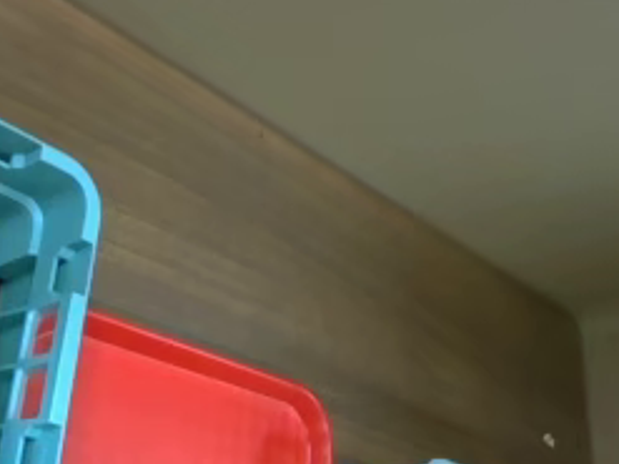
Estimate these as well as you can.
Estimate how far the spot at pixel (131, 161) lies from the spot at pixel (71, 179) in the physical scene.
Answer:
164 mm
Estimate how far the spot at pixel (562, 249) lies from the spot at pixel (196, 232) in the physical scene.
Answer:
483 mm
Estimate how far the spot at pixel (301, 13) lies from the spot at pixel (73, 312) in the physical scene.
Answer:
286 mm
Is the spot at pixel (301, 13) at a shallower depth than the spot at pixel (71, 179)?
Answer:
no
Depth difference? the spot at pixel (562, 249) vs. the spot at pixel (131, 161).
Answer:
352 mm
